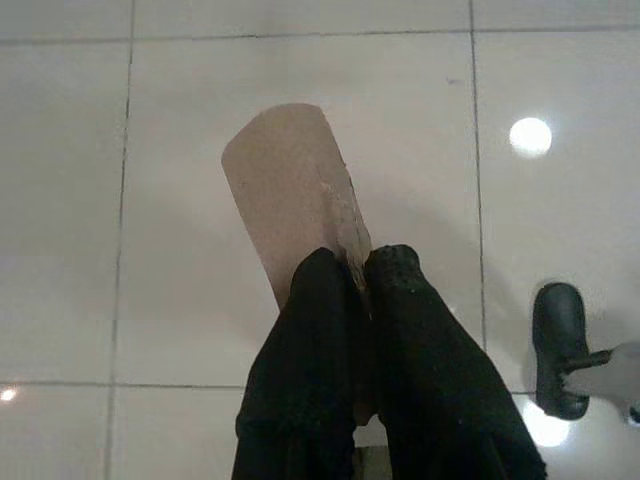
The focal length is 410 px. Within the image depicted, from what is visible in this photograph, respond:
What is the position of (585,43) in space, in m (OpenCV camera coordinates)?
(0.361, -0.274, 0.548)

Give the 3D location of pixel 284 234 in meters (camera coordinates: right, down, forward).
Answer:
(-0.011, -0.002, 0.116)

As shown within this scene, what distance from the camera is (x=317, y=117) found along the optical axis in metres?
0.118

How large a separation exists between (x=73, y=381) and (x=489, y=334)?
577 millimetres

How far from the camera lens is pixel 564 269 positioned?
529 millimetres

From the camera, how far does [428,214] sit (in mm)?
546

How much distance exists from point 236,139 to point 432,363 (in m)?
0.090

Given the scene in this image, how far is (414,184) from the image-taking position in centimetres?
55.0

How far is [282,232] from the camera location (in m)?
0.117

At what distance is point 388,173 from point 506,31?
0.264 meters

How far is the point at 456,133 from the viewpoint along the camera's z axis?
554 mm

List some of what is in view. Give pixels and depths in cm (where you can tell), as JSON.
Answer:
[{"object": "tiled floor", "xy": [60, 200]}, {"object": "flat brown cardboard strip", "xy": [291, 195], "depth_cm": 11.1}]

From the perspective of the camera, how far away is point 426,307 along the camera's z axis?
0.229 ft

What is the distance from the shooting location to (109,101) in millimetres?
585

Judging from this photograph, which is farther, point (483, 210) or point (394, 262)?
point (483, 210)

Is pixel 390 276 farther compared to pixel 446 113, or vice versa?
pixel 446 113

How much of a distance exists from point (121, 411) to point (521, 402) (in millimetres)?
541

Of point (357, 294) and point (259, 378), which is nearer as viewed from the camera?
point (259, 378)
